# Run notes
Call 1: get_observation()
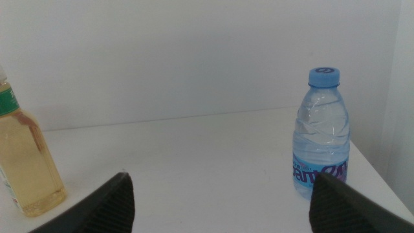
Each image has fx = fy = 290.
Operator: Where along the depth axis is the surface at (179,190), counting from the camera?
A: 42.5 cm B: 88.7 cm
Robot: A
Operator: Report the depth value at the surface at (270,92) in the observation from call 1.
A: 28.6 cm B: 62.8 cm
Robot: B
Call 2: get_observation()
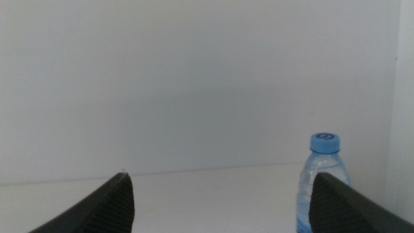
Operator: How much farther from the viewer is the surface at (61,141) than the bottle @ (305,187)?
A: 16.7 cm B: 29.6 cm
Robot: B
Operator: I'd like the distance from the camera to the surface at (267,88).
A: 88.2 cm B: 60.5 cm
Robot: B
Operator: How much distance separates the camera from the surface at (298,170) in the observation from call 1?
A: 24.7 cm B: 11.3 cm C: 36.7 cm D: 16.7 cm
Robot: C
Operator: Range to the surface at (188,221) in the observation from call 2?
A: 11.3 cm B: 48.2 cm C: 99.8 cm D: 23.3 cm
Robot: B
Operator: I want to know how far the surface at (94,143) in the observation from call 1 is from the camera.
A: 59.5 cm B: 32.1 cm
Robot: A
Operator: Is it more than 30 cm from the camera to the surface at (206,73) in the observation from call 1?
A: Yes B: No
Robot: A
